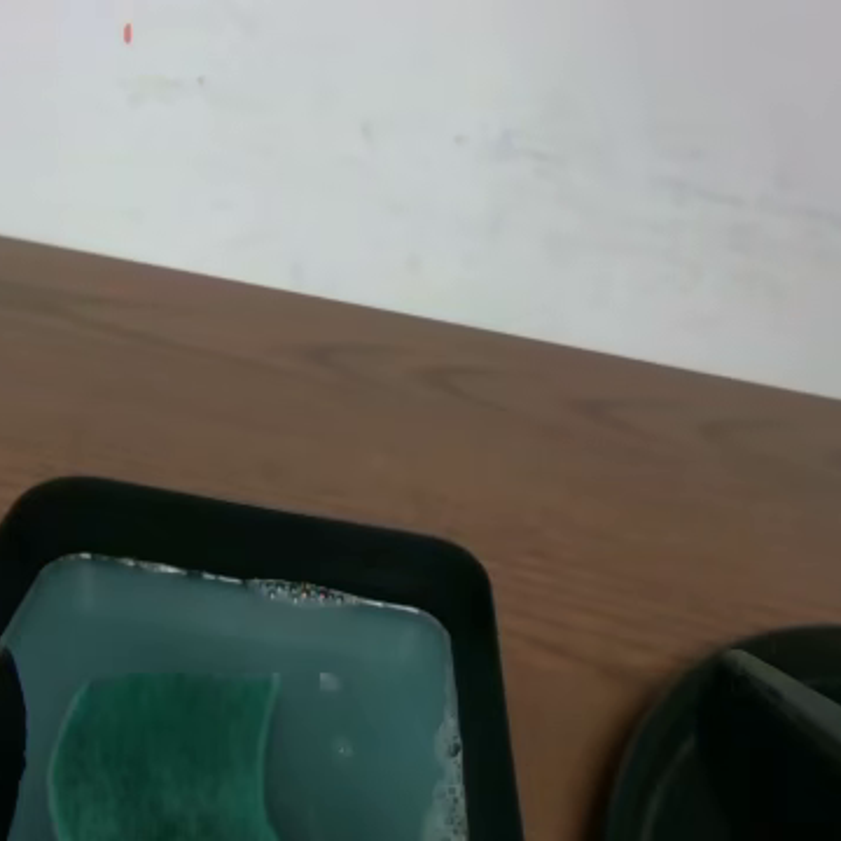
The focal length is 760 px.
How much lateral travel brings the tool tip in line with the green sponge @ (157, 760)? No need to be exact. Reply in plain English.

About 6 cm to the left, I think.

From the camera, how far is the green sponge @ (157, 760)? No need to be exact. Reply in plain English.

22 cm from the camera.

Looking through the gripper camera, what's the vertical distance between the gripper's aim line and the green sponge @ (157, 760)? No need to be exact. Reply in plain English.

Move 12 cm down.

